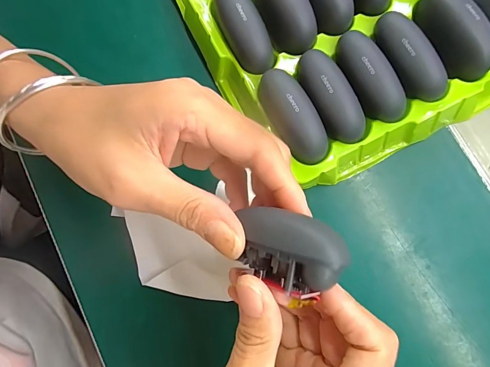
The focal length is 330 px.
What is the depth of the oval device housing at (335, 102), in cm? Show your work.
Endpoints: (307, 51), (356, 142)
Physical size ≈ 6.7 cm
Size in the image = √((356 − 307)² + (142 − 51)²) = 103 px
Distance from the camera = focal length × physical size / size in the image = 330 × 6.7 / 103 = 21.5 cm
